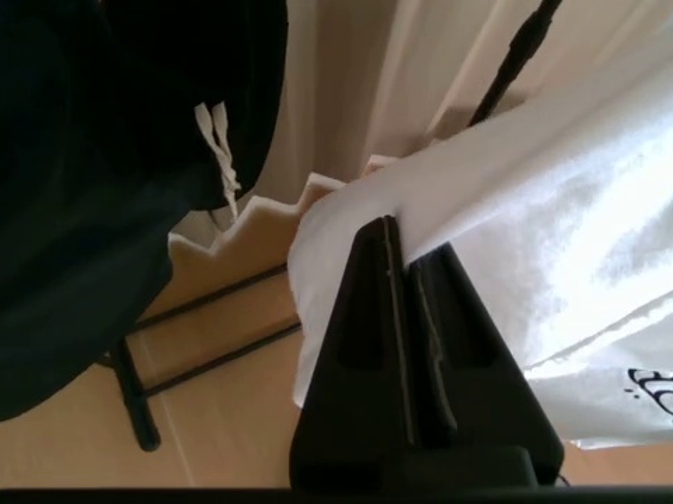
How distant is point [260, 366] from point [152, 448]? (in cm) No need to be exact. about 30 cm
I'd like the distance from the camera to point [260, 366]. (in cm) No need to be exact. about 116 cm
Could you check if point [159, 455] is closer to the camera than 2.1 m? yes
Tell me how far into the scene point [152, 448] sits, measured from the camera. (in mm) about 1074 mm
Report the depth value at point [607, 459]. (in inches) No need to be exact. about 43 in
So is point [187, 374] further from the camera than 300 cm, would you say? no
